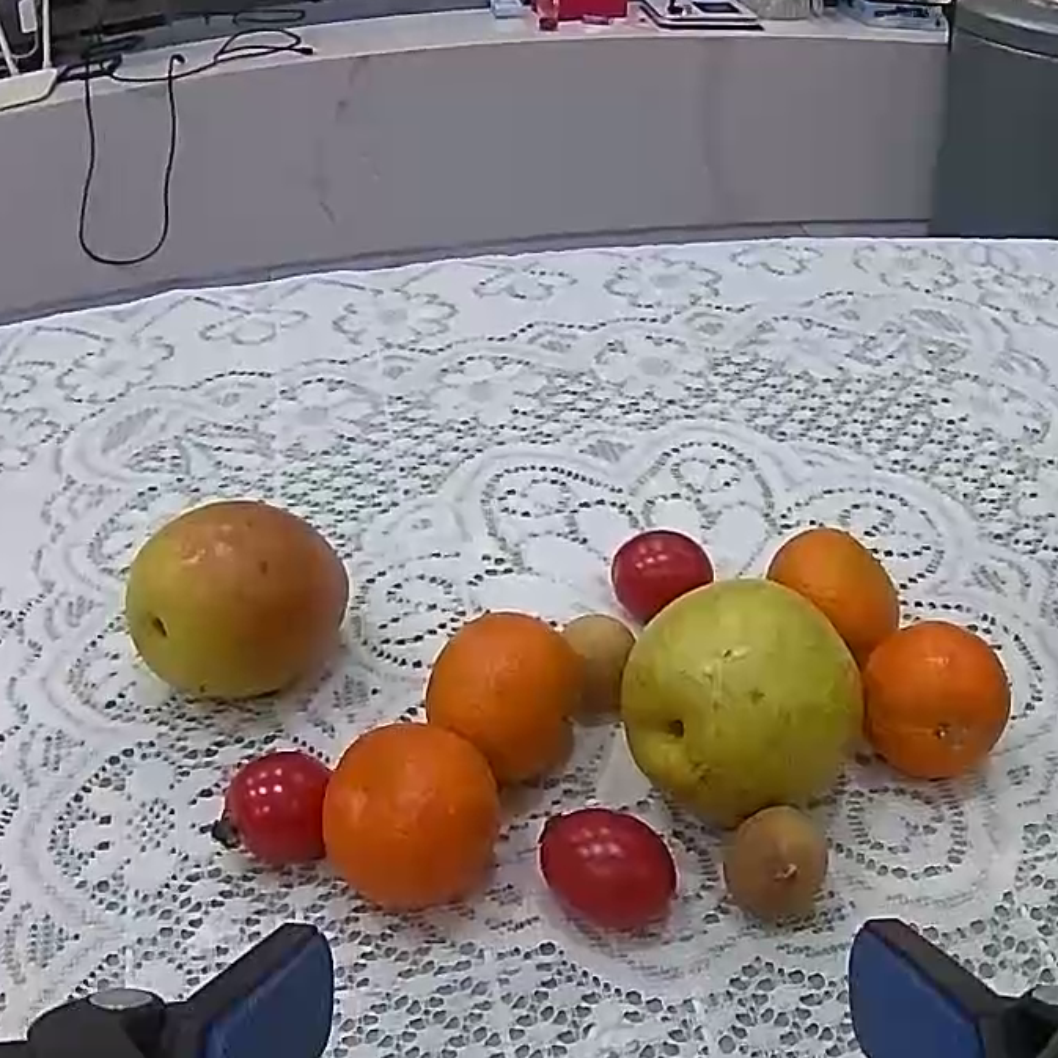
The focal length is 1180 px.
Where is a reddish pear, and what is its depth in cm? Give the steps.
Pixel: (235, 599)
Endpoints: (124, 600), (348, 600)
Size in the image = 348 - 124 = 224 px
True size ≈ 6.7 cm
Depth = focal length * true size / size in the image = 1180 * 6.7 / 224 = 35.3 cm
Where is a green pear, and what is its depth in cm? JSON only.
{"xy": [738, 701], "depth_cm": 28.3}
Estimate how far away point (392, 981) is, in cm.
28.2
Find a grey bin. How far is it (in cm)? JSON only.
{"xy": [1033, 120], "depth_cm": 137.8}
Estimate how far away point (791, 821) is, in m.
0.29
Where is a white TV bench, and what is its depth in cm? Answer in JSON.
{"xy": [271, 135], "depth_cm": 142.8}
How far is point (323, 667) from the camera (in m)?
0.36
